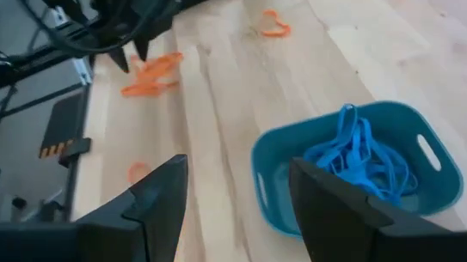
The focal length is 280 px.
How far are the fingers' ends from the teal basket at (399, 124) in cm? Format: JSON -> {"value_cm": 22.7}
